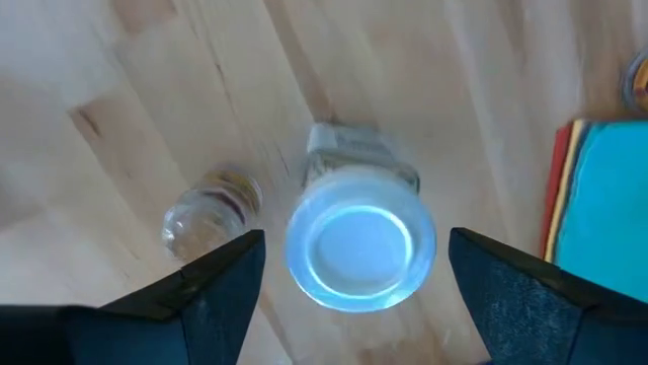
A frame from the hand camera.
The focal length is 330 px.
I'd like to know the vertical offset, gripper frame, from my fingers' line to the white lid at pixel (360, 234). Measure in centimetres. 0.9 cm up
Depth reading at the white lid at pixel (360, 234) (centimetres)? 9.5 cm
